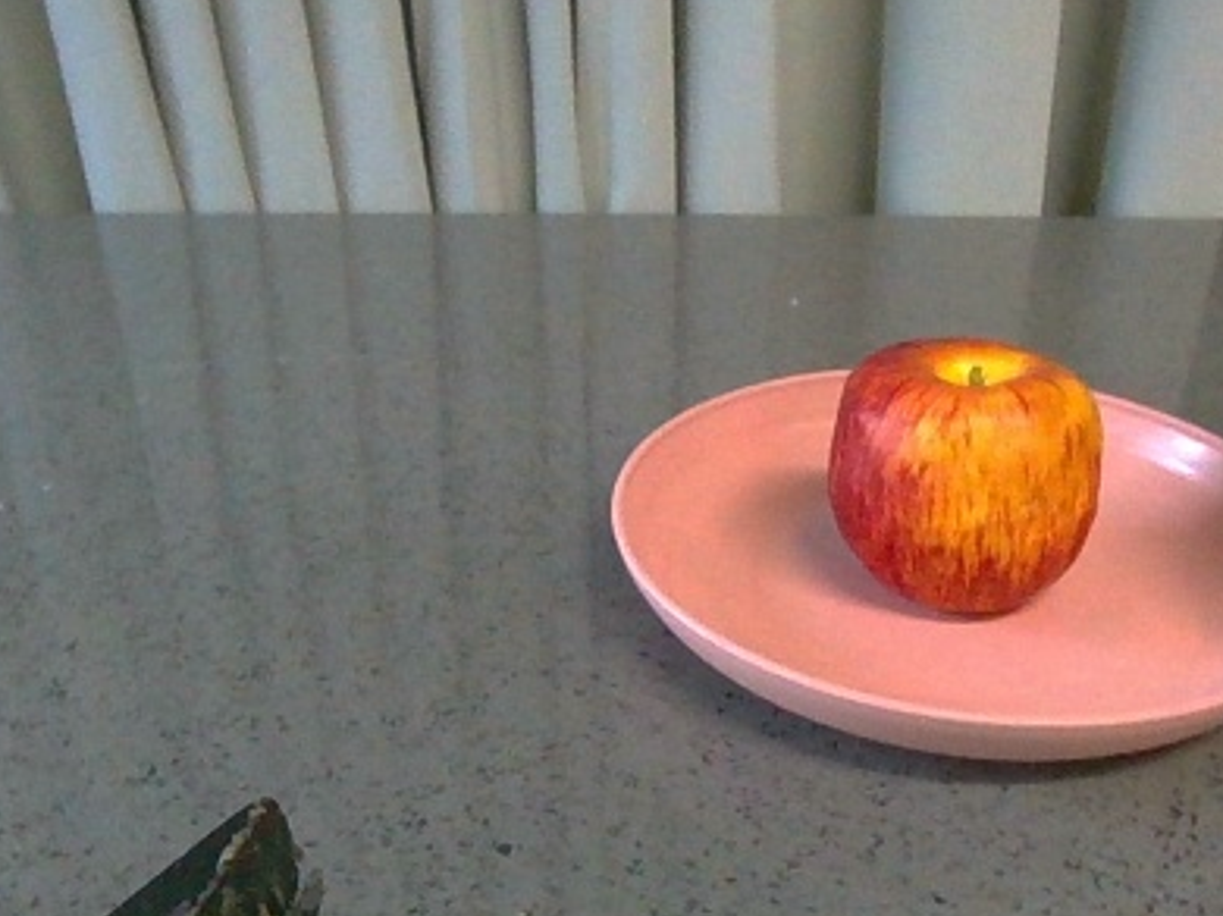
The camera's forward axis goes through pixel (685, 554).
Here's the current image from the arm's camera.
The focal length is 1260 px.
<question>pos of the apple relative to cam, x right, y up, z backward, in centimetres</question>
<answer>(6.8, 2.7, -30.1)</answer>
